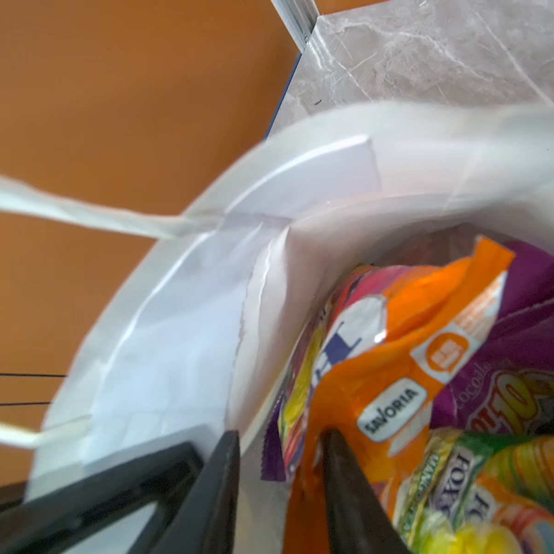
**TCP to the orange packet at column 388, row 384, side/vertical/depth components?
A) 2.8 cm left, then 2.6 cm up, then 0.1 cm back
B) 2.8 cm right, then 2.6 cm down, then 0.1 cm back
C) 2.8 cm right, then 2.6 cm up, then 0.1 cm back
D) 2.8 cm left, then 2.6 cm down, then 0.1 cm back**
C

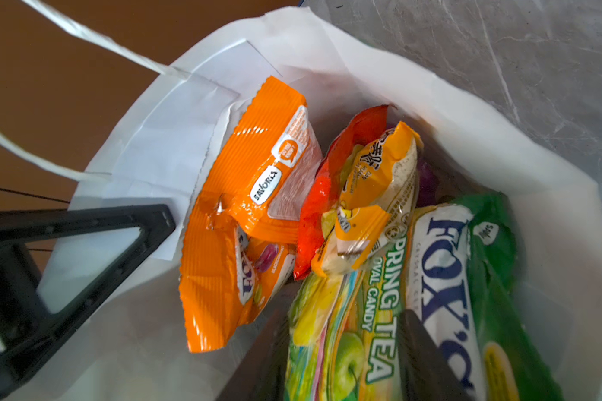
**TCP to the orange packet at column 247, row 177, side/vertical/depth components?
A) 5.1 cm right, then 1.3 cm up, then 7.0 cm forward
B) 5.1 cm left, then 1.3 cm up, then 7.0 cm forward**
B

